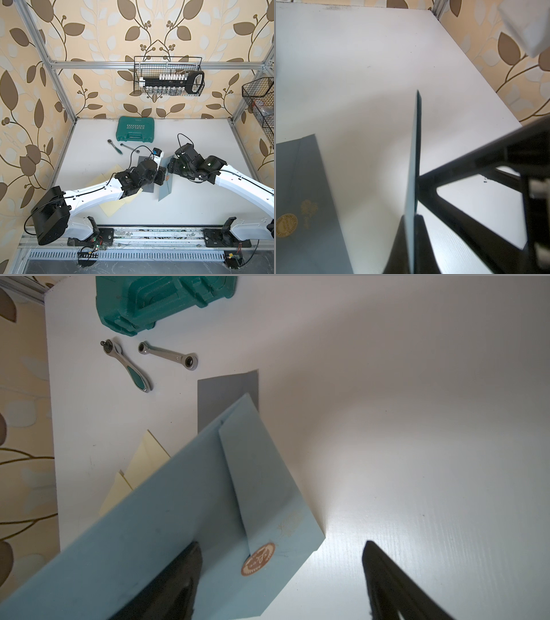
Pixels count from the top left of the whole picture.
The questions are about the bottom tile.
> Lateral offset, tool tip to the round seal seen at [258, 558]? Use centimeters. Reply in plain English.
To be in line with the round seal seen at [258, 558], the fingertips should slide 1.7 centimeters left.
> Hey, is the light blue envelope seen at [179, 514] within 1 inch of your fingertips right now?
No
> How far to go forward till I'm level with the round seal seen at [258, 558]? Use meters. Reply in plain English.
The gripper's remaining advance to be level with the round seal seen at [258, 558] is 0.036 meters.
